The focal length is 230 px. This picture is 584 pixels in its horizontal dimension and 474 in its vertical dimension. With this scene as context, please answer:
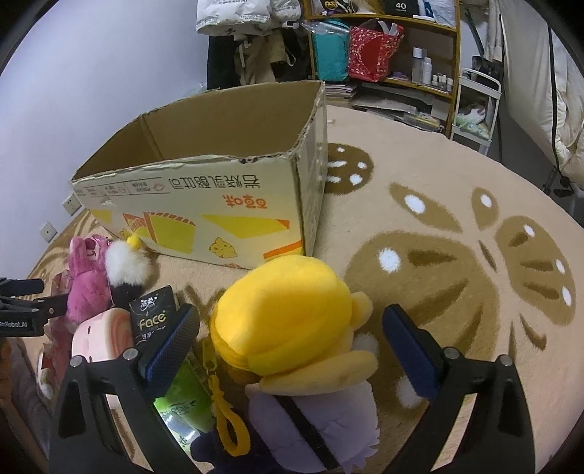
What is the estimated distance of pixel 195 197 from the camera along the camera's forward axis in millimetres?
119

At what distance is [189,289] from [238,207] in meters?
0.10

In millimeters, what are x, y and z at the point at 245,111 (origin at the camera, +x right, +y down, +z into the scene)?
(-48, -137, 205)

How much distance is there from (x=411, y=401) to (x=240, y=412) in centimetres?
11.2

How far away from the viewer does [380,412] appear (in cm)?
10.4

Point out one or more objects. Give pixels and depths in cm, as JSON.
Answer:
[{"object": "yellow-headed plush", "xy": [288, 321], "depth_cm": 9.4}, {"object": "black tissue pack", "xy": [153, 317], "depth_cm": 14.4}, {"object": "beige patterned carpet", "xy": [438, 204], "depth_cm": 20.8}, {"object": "open cardboard box", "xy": [204, 204], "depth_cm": 12.3}, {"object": "green tissue pack", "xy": [183, 394], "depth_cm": 9.5}]

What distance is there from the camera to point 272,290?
0.11 metres

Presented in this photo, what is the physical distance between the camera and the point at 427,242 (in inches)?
7.07

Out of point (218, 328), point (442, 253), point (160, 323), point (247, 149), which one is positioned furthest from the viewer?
point (247, 149)

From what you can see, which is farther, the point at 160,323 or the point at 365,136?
the point at 365,136

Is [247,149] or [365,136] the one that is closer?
[247,149]

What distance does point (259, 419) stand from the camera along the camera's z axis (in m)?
0.08

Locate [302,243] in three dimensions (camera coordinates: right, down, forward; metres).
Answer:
(0.007, 0.001, 0.138)

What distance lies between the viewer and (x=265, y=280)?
0.12m

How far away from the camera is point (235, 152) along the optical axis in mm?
252

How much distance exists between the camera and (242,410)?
11.5 centimetres

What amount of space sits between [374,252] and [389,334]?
98 mm

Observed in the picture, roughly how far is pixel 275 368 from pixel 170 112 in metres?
0.28
